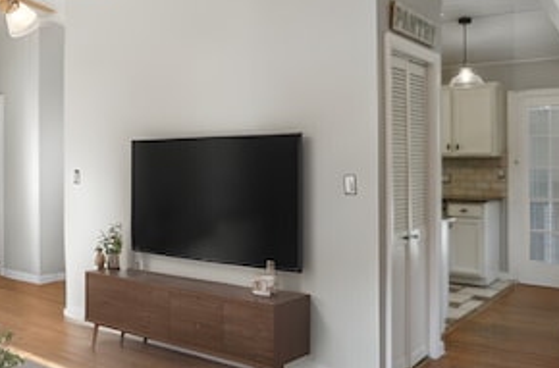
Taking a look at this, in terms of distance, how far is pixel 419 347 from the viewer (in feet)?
15.6

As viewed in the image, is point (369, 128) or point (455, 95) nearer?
point (369, 128)

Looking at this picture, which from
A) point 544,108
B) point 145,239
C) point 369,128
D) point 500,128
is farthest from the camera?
point 500,128

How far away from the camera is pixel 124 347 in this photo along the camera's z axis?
4.70 meters

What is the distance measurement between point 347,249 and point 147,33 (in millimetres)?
2246

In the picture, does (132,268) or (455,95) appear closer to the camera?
(132,268)

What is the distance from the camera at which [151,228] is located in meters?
4.76

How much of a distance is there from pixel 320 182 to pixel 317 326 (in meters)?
0.91

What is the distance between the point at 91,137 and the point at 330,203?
223cm

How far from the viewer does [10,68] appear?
7112 mm

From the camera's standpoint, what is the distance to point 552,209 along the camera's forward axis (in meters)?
5.55

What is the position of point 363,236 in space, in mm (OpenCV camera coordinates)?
(468, 306, 3980)

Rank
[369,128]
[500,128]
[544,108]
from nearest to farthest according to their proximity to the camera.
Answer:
1. [369,128]
2. [544,108]
3. [500,128]

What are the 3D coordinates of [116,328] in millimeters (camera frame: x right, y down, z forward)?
(-1203, 1070, 4616)

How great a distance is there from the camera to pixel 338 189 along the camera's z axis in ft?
13.3

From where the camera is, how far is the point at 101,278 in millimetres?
4661

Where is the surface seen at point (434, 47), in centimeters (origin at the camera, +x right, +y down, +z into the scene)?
(105, -97, 482)

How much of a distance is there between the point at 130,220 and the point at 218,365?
1.34 m

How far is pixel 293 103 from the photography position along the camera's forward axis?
418 cm

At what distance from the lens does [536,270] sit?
242 inches

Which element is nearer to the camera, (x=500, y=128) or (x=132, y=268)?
(x=132, y=268)

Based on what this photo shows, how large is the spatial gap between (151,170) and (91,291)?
40.7 inches

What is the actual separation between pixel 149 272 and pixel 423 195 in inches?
81.0
